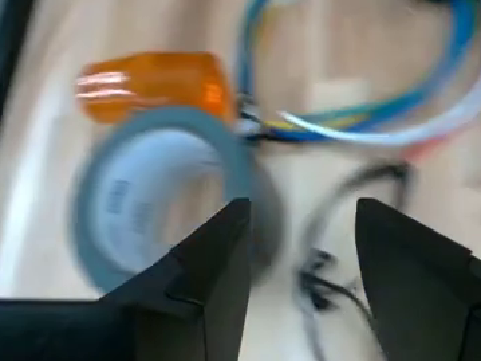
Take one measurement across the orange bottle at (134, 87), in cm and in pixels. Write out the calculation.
Real size ≈ 11.0 cm
Edges: (77, 87), (228, 87)
Size in pixels = 228 - 77 = 151 px
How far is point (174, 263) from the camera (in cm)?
7.0
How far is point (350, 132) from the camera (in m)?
0.273
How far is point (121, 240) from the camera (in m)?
0.245
